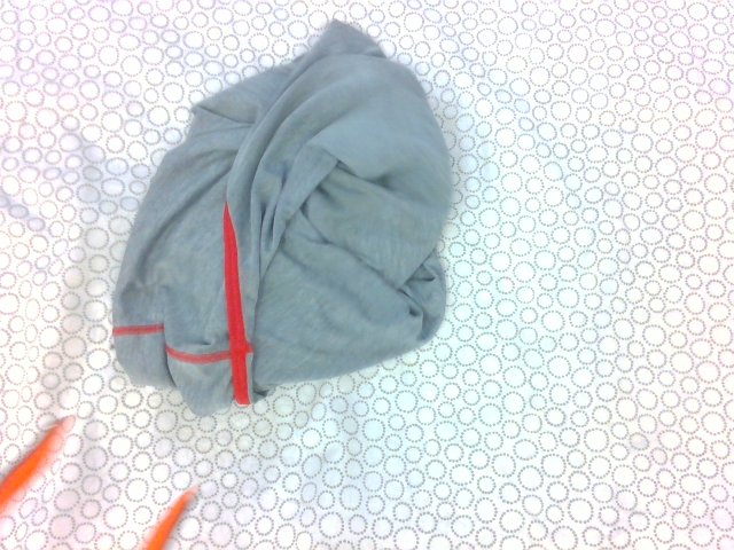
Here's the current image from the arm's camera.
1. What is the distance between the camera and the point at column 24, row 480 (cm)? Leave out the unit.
43.7
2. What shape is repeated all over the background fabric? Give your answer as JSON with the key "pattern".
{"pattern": "circles made of small dots"}
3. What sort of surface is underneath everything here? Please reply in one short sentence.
Everything is on a white sheet of fabric.
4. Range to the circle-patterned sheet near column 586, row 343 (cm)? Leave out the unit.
44.1
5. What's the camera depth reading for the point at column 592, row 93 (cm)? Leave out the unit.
45.6
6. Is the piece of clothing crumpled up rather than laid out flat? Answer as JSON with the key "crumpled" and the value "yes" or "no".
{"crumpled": "yes"}
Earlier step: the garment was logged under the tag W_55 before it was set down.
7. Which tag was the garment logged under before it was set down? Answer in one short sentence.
The garment was logged under the tag W_55.
